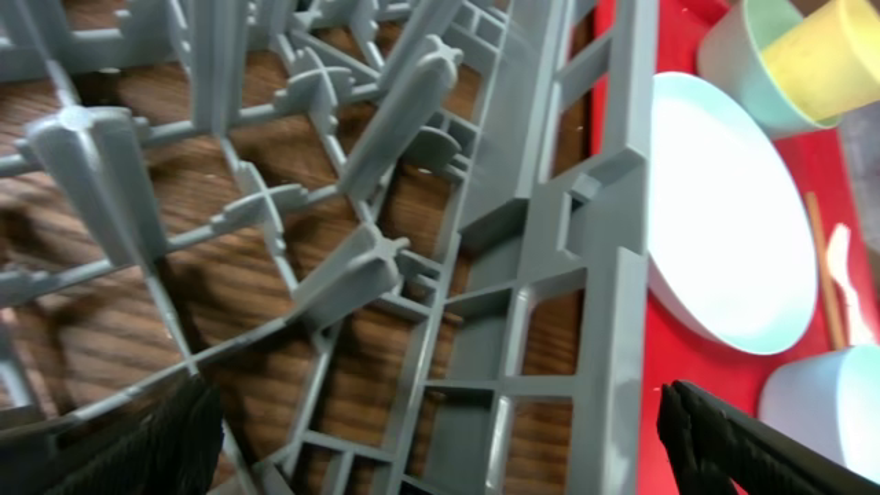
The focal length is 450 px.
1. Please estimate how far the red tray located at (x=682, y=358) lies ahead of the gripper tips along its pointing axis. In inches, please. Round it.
5 inches along the approach axis.
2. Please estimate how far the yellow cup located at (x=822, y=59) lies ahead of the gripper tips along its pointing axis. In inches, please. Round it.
9 inches along the approach axis.
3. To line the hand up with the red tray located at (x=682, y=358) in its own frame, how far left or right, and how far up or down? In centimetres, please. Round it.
The sideways and vertical offset from the gripper's axis to the red tray located at (x=682, y=358) is 14 centimetres to the right and 10 centimetres down.
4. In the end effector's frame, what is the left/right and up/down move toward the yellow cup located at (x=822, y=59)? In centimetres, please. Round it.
The in-plane displacement from the gripper axis to the yellow cup located at (x=822, y=59) amounts to 25 centimetres to the right and 6 centimetres up.
